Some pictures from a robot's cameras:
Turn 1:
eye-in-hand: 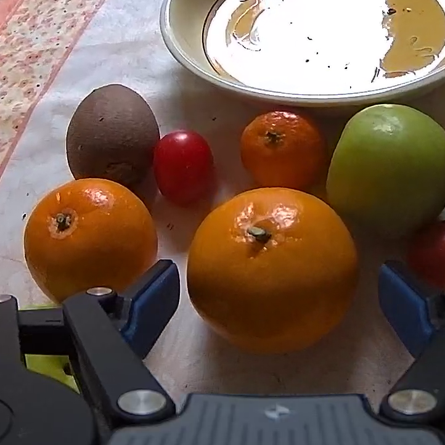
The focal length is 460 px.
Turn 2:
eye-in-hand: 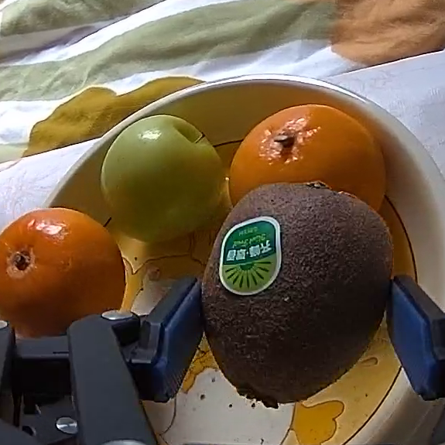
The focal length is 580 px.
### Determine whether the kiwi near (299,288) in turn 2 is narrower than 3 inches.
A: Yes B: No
A

